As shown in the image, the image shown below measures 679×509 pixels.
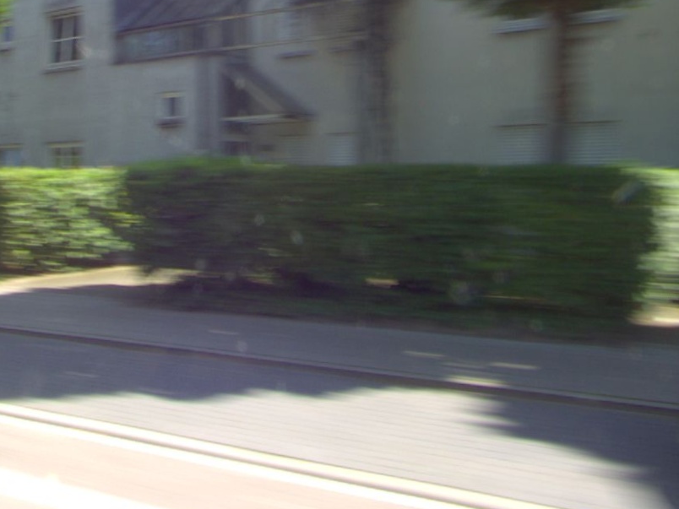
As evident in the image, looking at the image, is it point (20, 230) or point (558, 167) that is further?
point (20, 230)

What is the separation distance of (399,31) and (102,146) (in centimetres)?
642

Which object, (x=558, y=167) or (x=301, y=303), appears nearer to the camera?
(x=558, y=167)

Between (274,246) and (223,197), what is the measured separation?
76 cm

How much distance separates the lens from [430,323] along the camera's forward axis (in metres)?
8.38

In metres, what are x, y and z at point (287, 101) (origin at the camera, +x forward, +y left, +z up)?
(15.71, 0.98, 2.78)

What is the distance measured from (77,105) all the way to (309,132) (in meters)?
5.11

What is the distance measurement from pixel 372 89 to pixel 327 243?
7248mm

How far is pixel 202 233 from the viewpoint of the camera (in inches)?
372

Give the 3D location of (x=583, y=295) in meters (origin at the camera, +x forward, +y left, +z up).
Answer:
(8.01, -2.11, -0.34)

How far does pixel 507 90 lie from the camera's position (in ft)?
47.1

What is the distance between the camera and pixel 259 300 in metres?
9.20

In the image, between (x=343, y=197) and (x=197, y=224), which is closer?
(x=343, y=197)

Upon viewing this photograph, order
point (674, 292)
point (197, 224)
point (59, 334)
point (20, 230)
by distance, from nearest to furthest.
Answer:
point (59, 334) < point (197, 224) < point (674, 292) < point (20, 230)

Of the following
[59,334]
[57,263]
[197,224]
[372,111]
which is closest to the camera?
[59,334]

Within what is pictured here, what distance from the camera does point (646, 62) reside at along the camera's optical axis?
44.0 ft

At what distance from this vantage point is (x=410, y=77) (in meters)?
15.1

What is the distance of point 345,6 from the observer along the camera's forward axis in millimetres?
15604

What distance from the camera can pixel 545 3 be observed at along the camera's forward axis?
354 inches

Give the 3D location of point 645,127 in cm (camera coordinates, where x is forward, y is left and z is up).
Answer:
(1352, -449, 188)

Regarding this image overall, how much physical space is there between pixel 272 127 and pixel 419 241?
875cm

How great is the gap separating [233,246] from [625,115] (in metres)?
7.42

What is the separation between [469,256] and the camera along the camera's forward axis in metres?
8.14
